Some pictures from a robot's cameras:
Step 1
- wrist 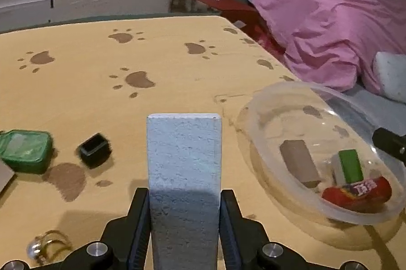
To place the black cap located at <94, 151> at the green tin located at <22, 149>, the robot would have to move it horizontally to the left in the image.
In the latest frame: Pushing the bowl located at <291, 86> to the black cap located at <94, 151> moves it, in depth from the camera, closer
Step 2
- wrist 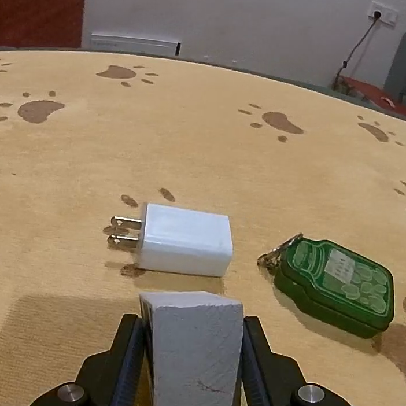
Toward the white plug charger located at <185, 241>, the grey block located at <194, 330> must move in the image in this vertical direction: up.
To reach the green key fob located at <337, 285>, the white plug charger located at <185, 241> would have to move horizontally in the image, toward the right.
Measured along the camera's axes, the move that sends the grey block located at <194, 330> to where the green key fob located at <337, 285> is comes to 7.1 centimetres right, 0.3 centimetres up and 5.9 centimetres forward.
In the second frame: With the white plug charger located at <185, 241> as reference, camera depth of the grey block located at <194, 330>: closer.
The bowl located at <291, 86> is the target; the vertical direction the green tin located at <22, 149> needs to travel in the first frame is up.
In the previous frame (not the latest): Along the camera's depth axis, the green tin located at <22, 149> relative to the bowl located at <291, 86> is closer.
